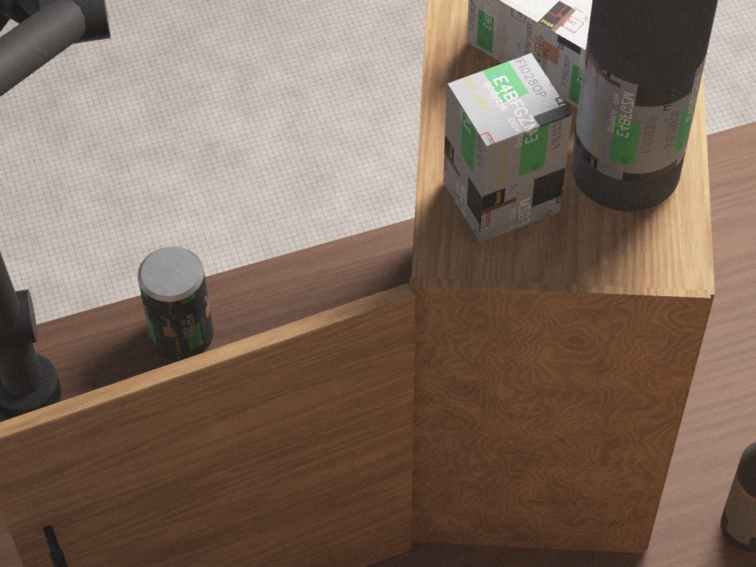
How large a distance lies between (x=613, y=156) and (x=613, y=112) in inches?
1.96

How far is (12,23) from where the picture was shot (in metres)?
3.152

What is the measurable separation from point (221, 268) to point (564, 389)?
139.2cm

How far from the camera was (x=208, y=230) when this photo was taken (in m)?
2.911

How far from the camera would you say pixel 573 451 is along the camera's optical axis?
1.631 meters

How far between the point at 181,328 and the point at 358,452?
342 mm

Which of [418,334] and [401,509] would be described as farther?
[401,509]

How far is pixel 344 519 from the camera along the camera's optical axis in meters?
1.684

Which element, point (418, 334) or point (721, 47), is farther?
point (721, 47)

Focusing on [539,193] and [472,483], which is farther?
[472,483]

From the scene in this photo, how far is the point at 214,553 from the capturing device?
163.6 cm

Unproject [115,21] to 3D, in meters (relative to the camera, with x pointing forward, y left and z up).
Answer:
(3.153, 0.447, 0.447)

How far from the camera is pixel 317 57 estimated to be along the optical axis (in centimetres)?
310.5

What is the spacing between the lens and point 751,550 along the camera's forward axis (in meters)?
1.790

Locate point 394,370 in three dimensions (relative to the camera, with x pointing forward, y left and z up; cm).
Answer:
(149.8, -1.3, -7.0)

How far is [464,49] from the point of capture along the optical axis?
1.554 meters

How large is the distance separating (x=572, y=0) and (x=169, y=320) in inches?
22.68
